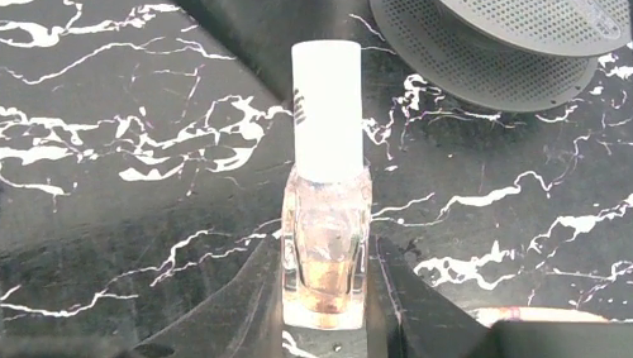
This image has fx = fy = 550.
### Given pixel (213,98) and pixel (91,271), return the one farther from the camera.
pixel (213,98)

### I want to know how far pixel (327,143) is from the camera. Measure in meters. Roughly is fine.
roughly 0.12m

### Please estimate how far pixel (327,143) lies from pixel (220,229). Measure in meters. Roughly is fine.
roughly 0.21m

### Pixel (33,149) or pixel (477,91): which one is nearer the camera?
pixel (33,149)

### need distance pixel (477,91) to pixel (33,149)
Measure in meters. Roughly is fine.
roughly 0.29m

### Camera distance of pixel (256,5)? Measure in meters. Roughly is fine.
roughly 0.14m

